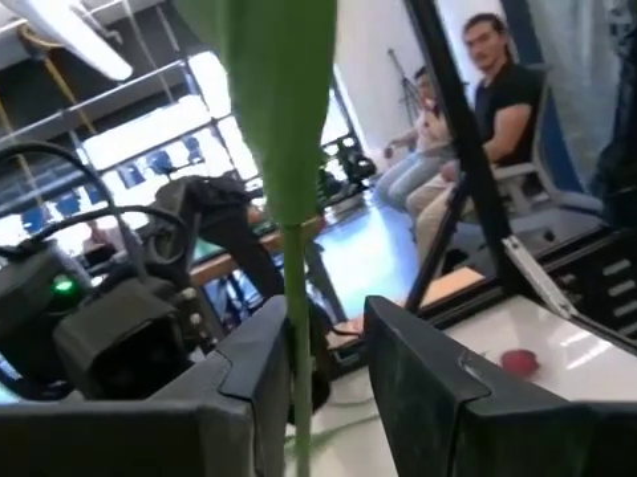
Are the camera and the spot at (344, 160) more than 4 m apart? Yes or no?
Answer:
No
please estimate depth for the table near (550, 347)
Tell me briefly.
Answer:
About 0.62 m.
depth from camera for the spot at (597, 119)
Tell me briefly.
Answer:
About 2.77 m.
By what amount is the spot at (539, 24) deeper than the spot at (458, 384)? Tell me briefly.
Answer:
2.78 m more distance.
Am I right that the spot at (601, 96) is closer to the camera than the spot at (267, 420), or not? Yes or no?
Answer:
No
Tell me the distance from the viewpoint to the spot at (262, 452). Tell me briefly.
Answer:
Estimated at 0.06 m.
